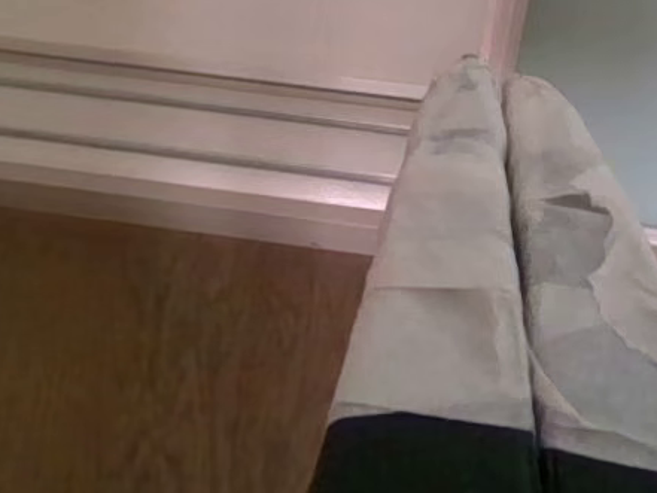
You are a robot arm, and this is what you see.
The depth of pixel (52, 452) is 705 millimeters.
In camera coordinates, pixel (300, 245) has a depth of 751 millimeters.
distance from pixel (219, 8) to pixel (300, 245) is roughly 195 millimeters
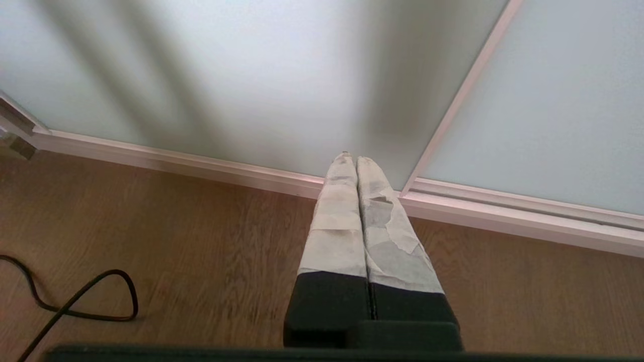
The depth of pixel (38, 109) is 645 millimeters.
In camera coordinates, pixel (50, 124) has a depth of 703 millimeters.
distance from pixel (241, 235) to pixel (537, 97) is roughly 595 millimeters
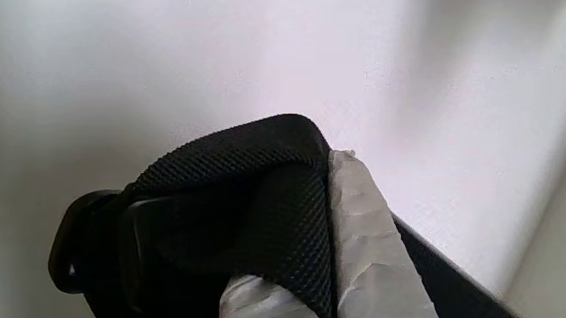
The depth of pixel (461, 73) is 475 millimeters.
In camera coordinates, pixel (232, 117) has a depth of 386 millimeters.
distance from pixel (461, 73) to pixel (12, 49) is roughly 378 millimeters
